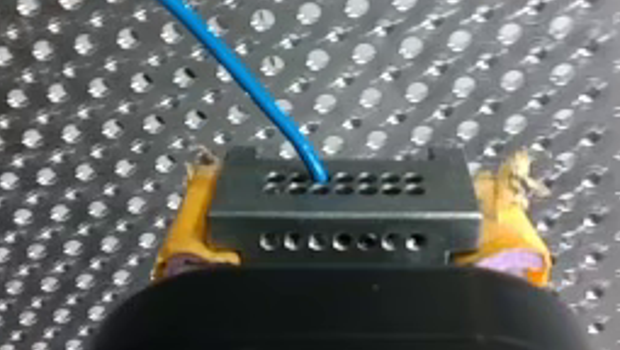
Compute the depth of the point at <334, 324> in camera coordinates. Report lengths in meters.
about 0.080 m
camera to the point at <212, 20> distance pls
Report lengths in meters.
about 0.309 m
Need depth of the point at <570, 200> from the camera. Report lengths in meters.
about 0.321 m
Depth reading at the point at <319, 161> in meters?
about 0.127 m
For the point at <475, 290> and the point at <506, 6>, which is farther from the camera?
the point at <506, 6>
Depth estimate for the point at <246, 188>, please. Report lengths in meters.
about 0.123 m
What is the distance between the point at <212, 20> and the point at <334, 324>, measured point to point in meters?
about 0.247 m
